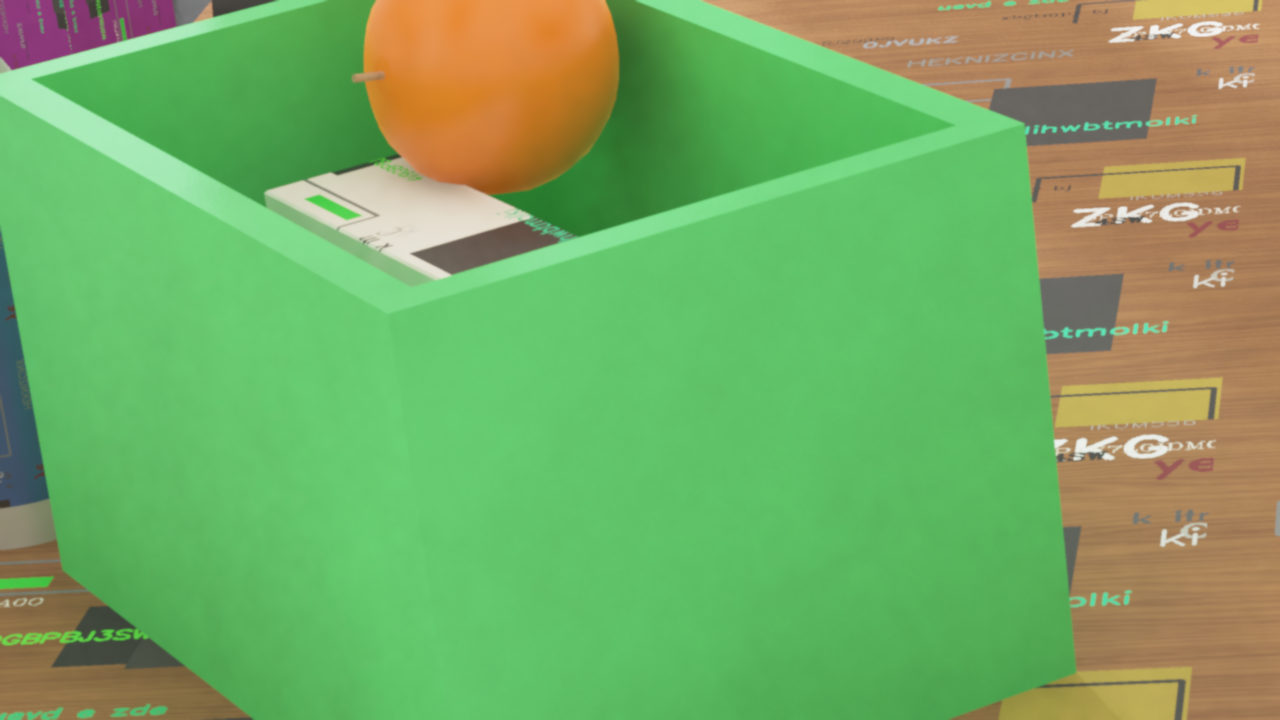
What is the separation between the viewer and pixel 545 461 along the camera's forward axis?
1.215 m

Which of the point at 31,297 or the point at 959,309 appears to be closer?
the point at 959,309

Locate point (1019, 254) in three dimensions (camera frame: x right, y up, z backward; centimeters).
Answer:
(10.7, 3.0, -127.4)

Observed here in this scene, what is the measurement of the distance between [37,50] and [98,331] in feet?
1.523

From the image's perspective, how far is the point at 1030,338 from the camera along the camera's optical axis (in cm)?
128.3

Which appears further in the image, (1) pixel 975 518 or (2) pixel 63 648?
(2) pixel 63 648

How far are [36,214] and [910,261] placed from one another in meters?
0.307

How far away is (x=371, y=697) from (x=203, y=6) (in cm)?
89.6

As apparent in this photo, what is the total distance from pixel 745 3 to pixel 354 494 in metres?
0.810

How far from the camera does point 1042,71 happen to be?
186.7 cm

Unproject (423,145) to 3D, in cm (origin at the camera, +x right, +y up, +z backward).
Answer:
(-6.7, 6.7, -140.0)

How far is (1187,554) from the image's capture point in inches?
54.83

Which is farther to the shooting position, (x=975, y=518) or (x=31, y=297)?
(x=31, y=297)

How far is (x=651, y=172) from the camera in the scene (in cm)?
144.9

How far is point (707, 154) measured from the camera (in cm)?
141.1

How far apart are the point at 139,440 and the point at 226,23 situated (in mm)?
153

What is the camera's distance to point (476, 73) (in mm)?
1381

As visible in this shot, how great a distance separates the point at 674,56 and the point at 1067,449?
0.634 feet

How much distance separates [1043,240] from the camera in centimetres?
167.5

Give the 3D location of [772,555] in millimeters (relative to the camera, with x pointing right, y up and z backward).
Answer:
(37, -55, -1259)

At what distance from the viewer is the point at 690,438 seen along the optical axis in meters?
1.236
